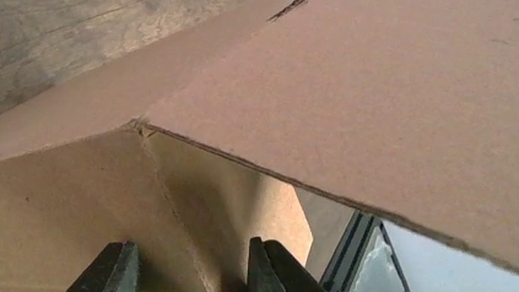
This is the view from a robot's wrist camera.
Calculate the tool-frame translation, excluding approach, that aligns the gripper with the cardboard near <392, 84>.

4.0 centimetres right, then 3.3 centimetres up

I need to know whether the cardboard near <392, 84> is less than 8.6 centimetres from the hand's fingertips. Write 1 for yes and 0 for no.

1

